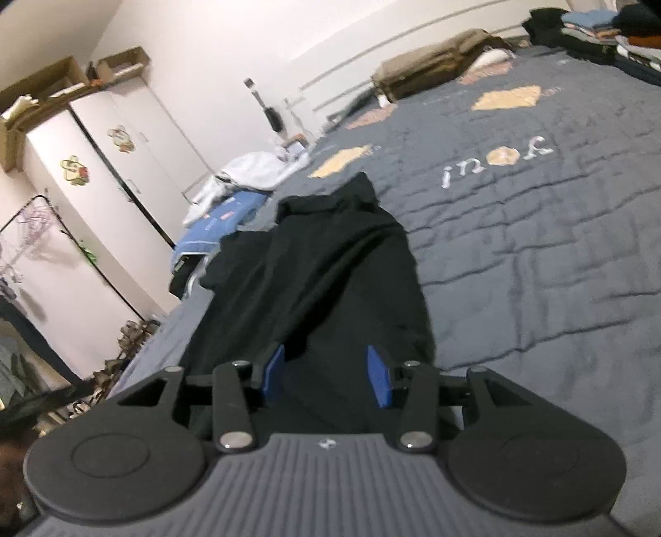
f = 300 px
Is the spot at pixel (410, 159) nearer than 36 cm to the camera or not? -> no
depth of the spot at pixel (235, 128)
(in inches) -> Roughly 79.3 in.
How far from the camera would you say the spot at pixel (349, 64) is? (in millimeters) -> The camera is 1417 mm from the spot at pixel (349, 64).
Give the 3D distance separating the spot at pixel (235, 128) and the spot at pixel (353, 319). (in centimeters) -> About 220.4 cm.
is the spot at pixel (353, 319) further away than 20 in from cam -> no
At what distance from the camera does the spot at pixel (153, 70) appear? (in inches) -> About 69.1 in from the camera.
